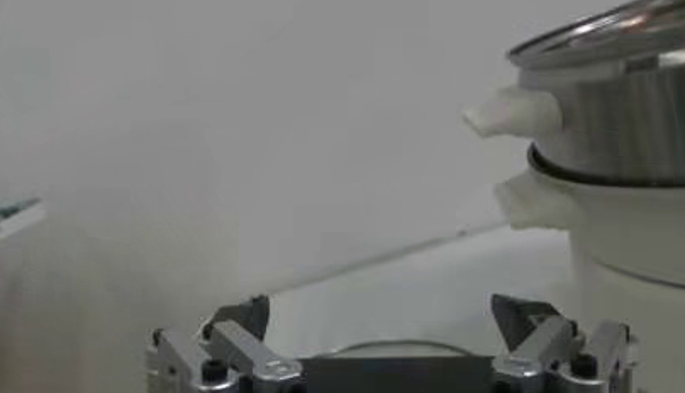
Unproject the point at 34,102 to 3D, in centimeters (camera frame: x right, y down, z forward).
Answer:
(-38.8, -11.9, 70.2)

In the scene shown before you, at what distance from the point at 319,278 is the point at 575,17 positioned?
440mm

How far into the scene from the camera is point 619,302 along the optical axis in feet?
1.039

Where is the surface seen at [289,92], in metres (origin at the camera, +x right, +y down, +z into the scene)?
(-0.064, -0.126, 0.671)

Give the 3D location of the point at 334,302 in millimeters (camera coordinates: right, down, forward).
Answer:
(-8, 117, 627)

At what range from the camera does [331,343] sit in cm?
53.5

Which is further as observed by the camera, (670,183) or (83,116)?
(83,116)

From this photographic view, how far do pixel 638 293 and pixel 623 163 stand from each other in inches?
3.10

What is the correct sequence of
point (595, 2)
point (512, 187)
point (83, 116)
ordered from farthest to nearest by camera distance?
1. point (83, 116)
2. point (595, 2)
3. point (512, 187)

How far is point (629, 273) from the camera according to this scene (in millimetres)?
305

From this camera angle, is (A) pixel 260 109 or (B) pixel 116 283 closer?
(A) pixel 260 109

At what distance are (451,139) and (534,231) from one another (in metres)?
0.143

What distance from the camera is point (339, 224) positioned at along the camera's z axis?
70.6 centimetres

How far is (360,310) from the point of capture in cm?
58.6

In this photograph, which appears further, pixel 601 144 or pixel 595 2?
pixel 595 2

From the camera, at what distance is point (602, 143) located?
277 millimetres

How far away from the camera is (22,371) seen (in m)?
0.795

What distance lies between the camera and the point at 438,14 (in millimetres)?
633

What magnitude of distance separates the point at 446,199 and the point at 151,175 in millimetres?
373

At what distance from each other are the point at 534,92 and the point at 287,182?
428 millimetres

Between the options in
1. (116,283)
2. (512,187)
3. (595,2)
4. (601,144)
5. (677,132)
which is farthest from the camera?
(116,283)

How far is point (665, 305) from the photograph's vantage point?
28.6cm

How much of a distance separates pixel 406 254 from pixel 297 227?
0.462 feet
